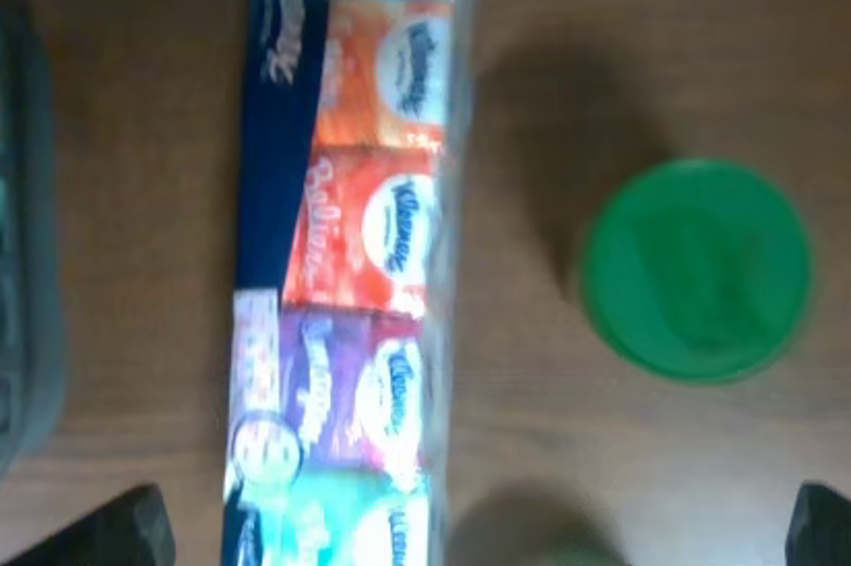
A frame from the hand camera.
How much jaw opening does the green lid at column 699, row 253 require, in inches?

The green lid at column 699, row 253 is approximately 2.6 in in width.

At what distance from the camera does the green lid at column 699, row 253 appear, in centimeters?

The distance from the camera to the green lid at column 699, row 253 is 19.5 cm.

